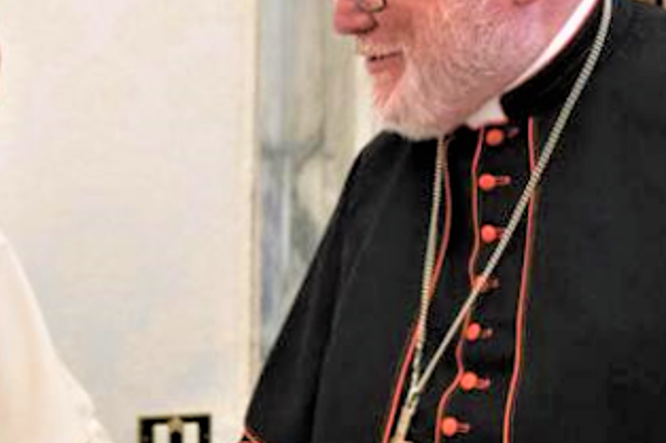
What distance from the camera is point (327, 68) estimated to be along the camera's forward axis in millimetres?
3158

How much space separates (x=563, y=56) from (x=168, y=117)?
1.25 metres

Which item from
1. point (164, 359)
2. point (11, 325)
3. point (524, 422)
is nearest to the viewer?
point (524, 422)

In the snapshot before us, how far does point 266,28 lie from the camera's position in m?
3.17

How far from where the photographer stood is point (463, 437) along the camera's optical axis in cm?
204

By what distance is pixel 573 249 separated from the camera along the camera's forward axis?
79.5 inches

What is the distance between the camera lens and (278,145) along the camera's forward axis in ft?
10.5

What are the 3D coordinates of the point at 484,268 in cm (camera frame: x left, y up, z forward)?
(-22, -7, 212)

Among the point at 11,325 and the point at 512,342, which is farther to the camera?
the point at 11,325

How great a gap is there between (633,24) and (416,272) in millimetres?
488

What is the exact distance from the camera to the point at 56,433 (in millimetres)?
2750

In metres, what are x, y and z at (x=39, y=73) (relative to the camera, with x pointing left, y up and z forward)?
(0.63, 0.32, 3.02)

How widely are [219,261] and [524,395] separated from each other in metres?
1.37

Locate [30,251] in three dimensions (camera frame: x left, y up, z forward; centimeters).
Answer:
(65, -6, 306)

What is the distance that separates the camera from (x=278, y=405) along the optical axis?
2.40 m

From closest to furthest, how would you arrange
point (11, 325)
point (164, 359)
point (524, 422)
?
point (524, 422) → point (11, 325) → point (164, 359)

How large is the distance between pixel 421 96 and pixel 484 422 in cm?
49

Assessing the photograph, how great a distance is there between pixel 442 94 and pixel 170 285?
4.03 feet

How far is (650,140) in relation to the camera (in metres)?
2.02

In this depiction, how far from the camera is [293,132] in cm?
319

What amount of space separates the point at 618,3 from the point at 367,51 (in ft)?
1.25

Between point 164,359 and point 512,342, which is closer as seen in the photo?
point 512,342

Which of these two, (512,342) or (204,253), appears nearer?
(512,342)
